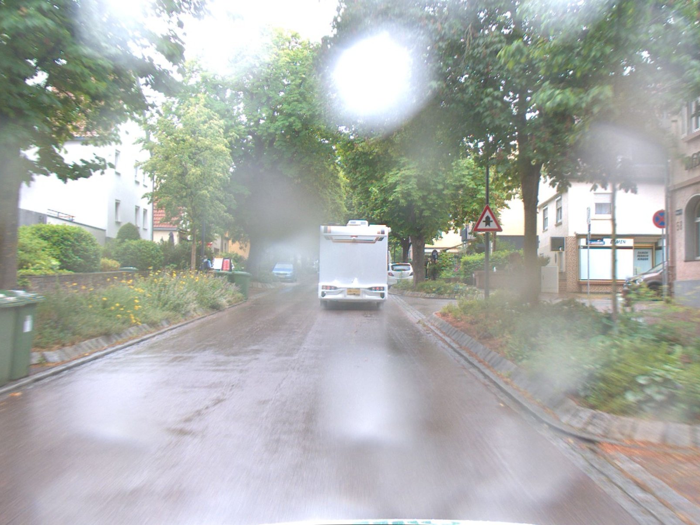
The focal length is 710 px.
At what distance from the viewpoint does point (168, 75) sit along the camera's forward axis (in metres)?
11.6

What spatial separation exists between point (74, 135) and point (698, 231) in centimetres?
1697

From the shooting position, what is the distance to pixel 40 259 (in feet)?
72.7

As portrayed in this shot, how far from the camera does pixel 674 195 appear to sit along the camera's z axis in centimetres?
2125

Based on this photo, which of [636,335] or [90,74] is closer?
[636,335]

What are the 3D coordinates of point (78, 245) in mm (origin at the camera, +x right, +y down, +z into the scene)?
(-9485, -575, 24990)

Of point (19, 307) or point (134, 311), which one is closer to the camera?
point (19, 307)

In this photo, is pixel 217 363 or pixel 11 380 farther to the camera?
pixel 217 363

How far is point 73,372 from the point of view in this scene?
999cm

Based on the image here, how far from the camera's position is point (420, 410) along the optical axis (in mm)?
7319

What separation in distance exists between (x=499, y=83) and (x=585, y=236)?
947 inches

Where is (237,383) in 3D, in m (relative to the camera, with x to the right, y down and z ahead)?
(-1.41, 1.45, 8.90)

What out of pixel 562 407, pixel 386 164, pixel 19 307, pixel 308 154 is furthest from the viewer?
pixel 308 154

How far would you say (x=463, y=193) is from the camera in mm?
32413

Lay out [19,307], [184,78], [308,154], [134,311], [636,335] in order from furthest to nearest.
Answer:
1. [308,154]
2. [134,311]
3. [184,78]
4. [19,307]
5. [636,335]

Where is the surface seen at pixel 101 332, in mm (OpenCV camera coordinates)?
(-4415, 1181, 12706)

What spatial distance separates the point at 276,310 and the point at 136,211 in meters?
23.1

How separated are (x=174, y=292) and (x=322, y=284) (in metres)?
5.56

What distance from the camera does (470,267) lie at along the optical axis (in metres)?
43.1

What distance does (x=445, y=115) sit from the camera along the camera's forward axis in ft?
39.2

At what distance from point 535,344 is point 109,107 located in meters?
8.11

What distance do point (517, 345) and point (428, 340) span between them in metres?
4.13

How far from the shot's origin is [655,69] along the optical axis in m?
9.16
